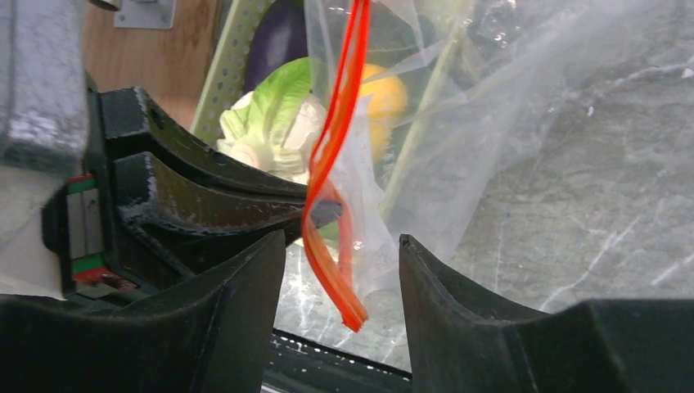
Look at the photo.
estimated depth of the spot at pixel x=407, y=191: 36.2 centimetres
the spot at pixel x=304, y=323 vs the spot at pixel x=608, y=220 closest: the spot at pixel x=608, y=220
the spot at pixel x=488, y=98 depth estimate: 33.9 centimetres
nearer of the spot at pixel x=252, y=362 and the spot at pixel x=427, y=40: the spot at pixel x=252, y=362
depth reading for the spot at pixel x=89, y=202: 9.7 centimetres
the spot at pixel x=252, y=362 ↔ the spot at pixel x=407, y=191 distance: 27.7 centimetres
